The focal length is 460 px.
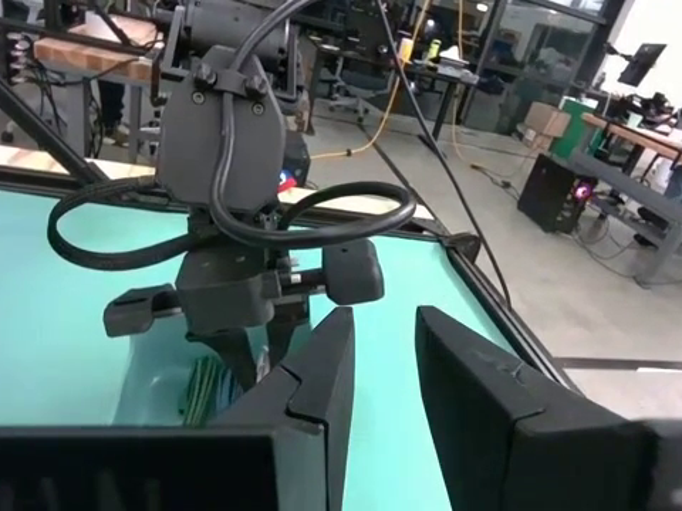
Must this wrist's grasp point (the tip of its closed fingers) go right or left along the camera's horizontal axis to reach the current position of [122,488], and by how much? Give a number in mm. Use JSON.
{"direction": "left", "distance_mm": 30}

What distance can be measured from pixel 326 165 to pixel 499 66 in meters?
2.580

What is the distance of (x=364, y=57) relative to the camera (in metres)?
3.537

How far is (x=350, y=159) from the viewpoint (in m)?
3.512

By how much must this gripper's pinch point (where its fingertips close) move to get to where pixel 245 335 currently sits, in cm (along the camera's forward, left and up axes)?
(21.4, 7.9, -3.8)

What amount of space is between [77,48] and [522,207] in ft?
9.687

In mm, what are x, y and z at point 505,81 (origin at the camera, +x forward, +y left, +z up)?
(4794, -1728, 1832)

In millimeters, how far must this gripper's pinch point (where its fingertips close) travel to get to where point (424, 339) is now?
9

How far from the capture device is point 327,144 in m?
3.720

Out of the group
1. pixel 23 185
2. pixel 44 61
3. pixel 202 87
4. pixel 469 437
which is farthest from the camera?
pixel 44 61

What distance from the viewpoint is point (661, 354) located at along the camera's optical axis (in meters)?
2.171

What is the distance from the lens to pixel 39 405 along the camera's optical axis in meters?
0.351

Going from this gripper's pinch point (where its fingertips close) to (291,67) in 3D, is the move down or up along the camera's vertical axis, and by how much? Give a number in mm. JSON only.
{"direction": "up", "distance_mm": 131}

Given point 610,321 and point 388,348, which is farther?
point 610,321

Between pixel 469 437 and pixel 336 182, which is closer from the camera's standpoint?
pixel 469 437

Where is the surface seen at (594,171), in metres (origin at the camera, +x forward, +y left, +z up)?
(3.151, -1.762, 0.587)

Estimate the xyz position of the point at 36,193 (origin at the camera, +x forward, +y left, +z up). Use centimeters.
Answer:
(59.6, 39.0, 7.9)

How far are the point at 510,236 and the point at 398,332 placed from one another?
2679mm

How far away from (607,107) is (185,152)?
147.35 inches

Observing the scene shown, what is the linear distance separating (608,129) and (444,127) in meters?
2.012

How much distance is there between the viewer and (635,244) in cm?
319.6

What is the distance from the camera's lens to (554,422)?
0.190 feet

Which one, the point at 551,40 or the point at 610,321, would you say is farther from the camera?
the point at 551,40

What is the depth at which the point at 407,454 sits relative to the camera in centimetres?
38.7

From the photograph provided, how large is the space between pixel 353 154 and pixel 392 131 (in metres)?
1.001

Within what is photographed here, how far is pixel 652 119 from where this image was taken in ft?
9.903

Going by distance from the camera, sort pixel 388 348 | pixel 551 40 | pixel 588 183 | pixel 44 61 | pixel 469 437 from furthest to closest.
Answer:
pixel 551 40
pixel 588 183
pixel 44 61
pixel 388 348
pixel 469 437
